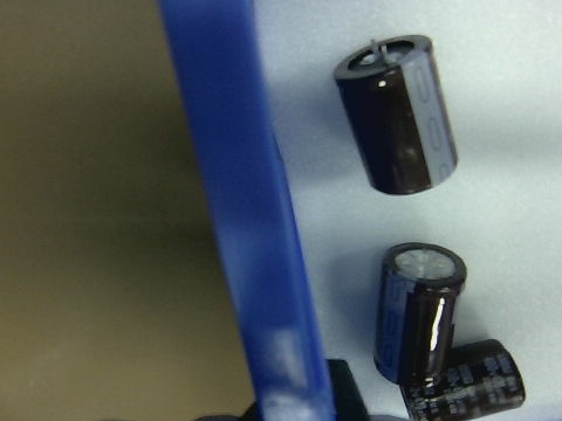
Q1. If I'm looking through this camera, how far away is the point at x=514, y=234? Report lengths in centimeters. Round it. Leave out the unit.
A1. 22

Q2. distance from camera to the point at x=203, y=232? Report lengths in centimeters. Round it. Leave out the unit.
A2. 25

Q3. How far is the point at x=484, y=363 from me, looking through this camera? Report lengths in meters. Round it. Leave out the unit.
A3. 0.22

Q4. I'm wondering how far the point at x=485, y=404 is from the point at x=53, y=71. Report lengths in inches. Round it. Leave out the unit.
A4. 8

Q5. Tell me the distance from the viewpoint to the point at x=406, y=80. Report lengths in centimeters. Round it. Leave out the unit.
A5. 16

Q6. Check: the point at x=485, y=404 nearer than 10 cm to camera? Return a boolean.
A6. false

